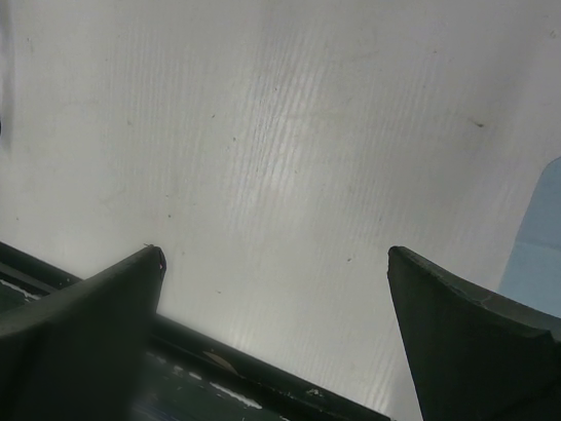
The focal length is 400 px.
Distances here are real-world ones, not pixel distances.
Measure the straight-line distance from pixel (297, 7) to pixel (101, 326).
approx 19.9 cm
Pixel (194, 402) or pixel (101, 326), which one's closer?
It's pixel (101, 326).
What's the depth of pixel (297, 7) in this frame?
Roughly 22.6 cm.
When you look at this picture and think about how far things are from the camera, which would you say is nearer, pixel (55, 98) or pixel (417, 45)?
Pixel (417, 45) is closer.
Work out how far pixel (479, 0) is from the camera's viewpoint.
Depth: 19.5 cm.
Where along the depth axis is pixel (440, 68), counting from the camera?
Pixel (440, 68) sits about 20.9 cm away.
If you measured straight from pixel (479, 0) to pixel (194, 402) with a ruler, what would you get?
Roughly 35.2 cm.
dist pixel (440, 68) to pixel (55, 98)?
Straight line: 27.6 cm.
